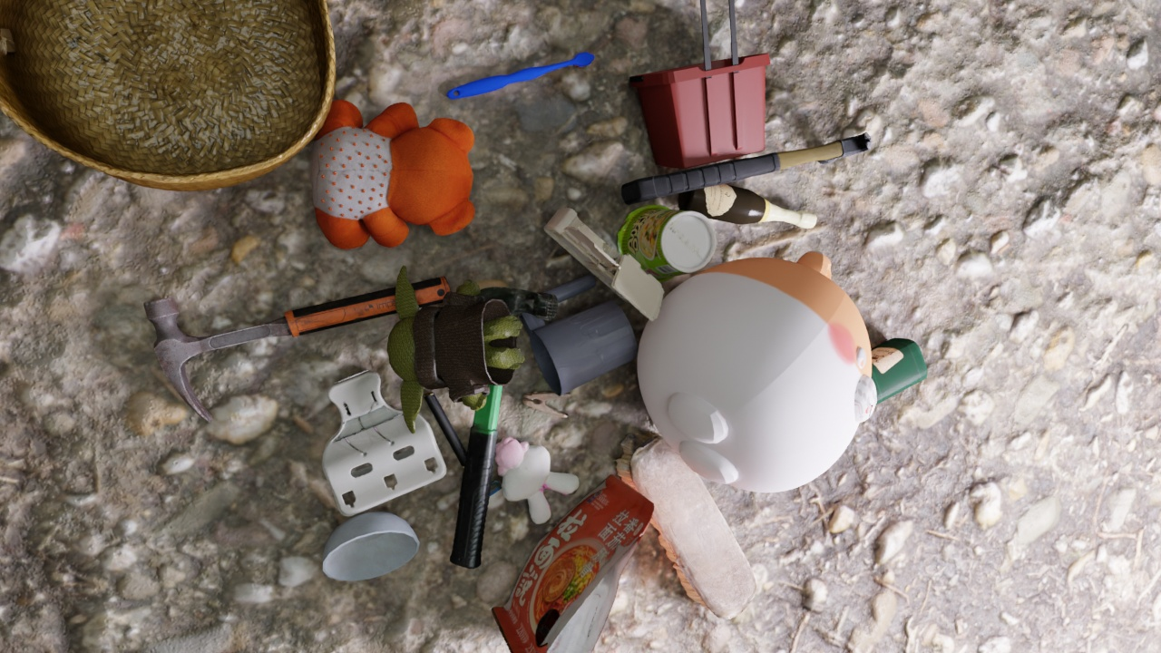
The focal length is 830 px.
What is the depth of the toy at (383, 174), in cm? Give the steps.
Endpoints: (311, 174), (473, 174)
True size ≈ 17.7 cm
Size in the image = 473 − 311 = 162 px
Distance = focal length × true size ÷ size in the image = 830 × 17.7 ÷ 162 = 90.7 cm
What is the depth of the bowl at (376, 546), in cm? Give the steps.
Endpoints: (322, 566), (417, 537)
True size ≈ 11.1 cm
Size in the image = √((417 − 322)² + (566 − 537)²) = 99 px
Distance = focal length × true size ÷ size in the image = 830 × 11.1 ÷ 99 = 93.1 cm
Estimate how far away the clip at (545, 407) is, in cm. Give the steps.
Endpoints: (522, 398), (568, 416)
True size ≈ 6.0 cm
Size in the image = √((568 − 522)² + (416 − 398)²) = 49 px
Distance = focal length × true size ÷ size in the image = 830 × 6.0 ÷ 49 = 101.6 cm
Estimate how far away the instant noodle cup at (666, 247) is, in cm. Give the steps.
Endpoints: (617, 242), (717, 242)
True size ≈ 11.9 cm
Size in the image = 717 − 617 = 100 px
Distance = focal length × true size ÷ size in the image = 830 × 11.9 ÷ 100 = 98.8 cm
